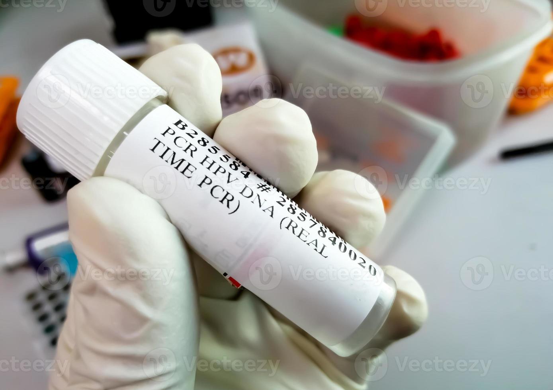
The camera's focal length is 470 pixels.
<question>Straight-line distance, the white label on tube at pixel column 248, row 227 to the white screw cap at pixel column 82, row 104?
A) 0.09 m
B) 0.20 m
C) 0.43 m
D) 0.04 m</question>
<answer>D</answer>
<question>Straight-line distance, the spot at column 204, row 210 to the spot at column 282, row 117?
A) 0.04 m
B) 0.07 m
C) 0.03 m</question>
<answer>C</answer>
<question>Straight-line distance, the spot at column 180, row 293 to the spot at column 283, row 130?
A) 0.16 m
B) 0.04 m
C) 0.08 m</question>
<answer>B</answer>
<question>I want to know how far the white label on tube at pixel column 248, row 227 is from the camera.
A) 0.09 m
B) 0.06 m
C) 0.14 m
D) 0.20 m</question>
<answer>A</answer>
<question>Checking: how far is the white screw cap at pixel column 82, row 104 from my camera right now?
A) 0.20 m
B) 0.10 m</question>
<answer>B</answer>
<question>What depth would a depth sensor at the camera report for the spot at column 204, row 210?
A) 0.22 m
B) 0.14 m
C) 0.33 m
D) 0.09 m</question>
<answer>D</answer>
